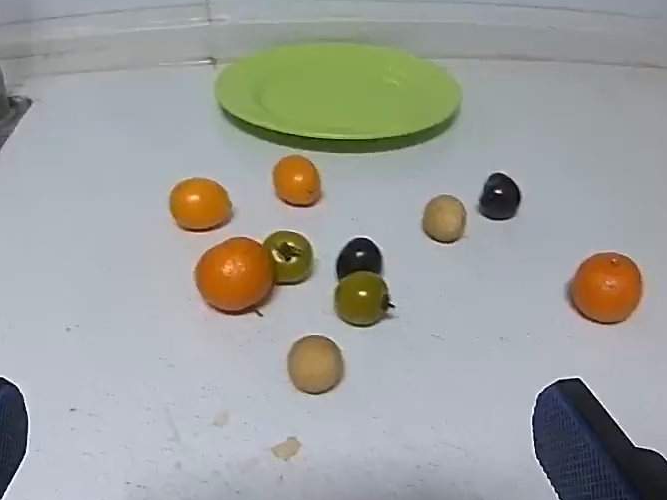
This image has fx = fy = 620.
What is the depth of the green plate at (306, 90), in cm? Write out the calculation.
Real span ≈ 21.9 cm
Edge pixels: (215, 92), (460, 92)
Span in the image = 460 - 215 = 245 px
Depth = focal length × real span / span in the image = 620 × 21.9 / 245 = 55.4 cm
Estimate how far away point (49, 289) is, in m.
0.34
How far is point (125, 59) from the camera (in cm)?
64.1
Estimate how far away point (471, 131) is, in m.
0.51
